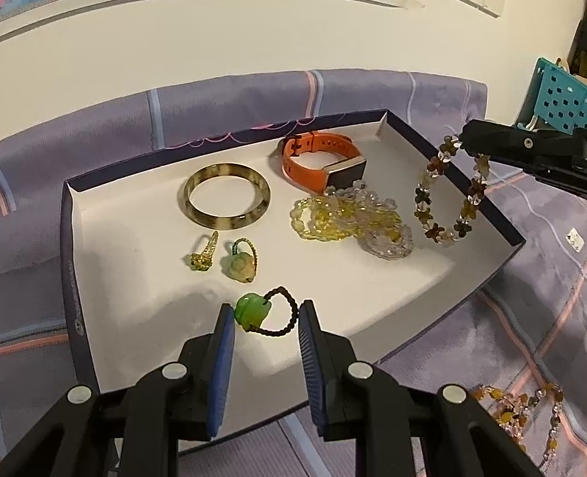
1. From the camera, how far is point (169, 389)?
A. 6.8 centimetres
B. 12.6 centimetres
A.
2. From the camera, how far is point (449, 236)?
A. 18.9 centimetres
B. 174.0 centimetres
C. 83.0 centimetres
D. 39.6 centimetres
A.
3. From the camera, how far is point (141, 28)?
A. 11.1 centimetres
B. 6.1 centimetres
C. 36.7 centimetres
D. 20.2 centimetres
D.
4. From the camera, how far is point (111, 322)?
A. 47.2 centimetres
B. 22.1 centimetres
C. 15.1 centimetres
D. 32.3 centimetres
C.
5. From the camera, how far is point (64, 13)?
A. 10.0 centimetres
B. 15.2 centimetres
B.
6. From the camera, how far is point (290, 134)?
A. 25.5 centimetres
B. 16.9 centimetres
A.
